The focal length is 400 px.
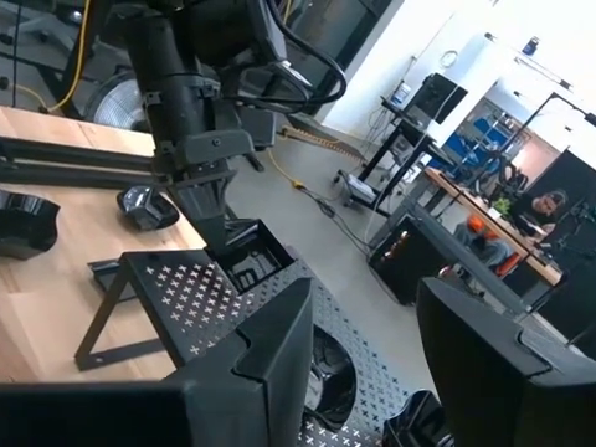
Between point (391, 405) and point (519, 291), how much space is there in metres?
2.87

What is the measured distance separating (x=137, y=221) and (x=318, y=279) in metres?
0.28

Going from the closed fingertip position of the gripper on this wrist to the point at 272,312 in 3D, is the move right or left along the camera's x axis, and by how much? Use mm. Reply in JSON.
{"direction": "left", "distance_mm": 25}

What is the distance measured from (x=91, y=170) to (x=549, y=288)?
293.9cm

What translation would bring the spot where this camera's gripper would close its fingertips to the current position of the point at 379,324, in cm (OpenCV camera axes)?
(50.9, 63.4, 244.9)

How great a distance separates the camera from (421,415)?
1.109 ft

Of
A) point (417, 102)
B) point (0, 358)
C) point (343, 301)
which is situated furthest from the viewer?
point (417, 102)

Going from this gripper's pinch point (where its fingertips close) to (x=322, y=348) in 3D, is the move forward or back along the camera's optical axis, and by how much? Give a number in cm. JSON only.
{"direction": "forward", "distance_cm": 24.1}

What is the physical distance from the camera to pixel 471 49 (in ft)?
15.37

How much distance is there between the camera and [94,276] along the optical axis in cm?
47.5

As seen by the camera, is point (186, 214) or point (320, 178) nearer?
point (186, 214)

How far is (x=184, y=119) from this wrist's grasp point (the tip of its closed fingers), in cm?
28.8

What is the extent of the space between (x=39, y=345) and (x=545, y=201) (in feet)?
11.78

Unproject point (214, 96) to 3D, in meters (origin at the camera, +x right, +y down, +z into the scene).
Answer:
(-0.073, -0.113, 0.365)

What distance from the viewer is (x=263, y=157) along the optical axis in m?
3.64

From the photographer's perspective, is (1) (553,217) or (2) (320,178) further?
(2) (320,178)

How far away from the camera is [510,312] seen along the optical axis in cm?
276.3

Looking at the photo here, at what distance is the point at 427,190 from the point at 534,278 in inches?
42.36

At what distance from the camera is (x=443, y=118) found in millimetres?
3494

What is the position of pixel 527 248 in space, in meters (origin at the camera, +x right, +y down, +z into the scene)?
(1.612, 0.179, 2.687)

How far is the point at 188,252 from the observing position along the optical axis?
1.265 feet

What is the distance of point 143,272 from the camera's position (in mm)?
334

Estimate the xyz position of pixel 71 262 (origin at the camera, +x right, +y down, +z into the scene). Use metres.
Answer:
(-0.258, 0.045, 0.481)

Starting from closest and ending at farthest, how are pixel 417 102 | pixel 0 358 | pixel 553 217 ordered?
pixel 0 358 < pixel 553 217 < pixel 417 102

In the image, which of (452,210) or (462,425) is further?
(452,210)

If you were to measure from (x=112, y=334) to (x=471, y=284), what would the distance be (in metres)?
3.15

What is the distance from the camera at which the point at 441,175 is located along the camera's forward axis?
121.29 inches
